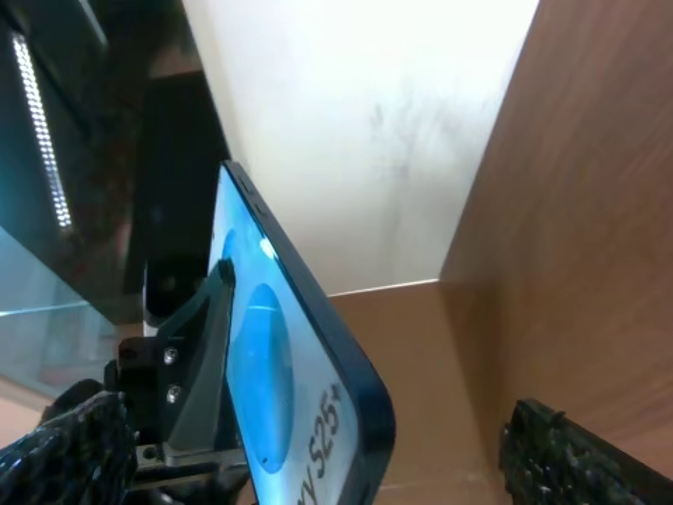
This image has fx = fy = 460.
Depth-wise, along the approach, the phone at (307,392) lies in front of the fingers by 0.3 inches.
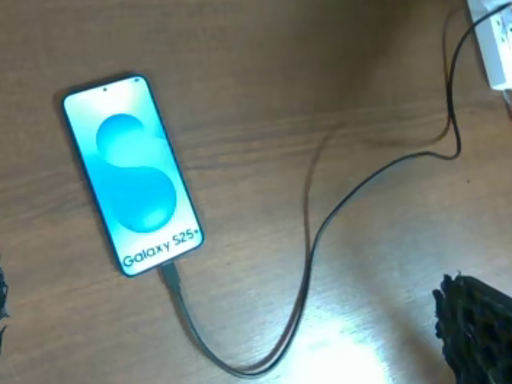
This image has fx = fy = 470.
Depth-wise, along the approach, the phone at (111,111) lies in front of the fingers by 11.6 inches.
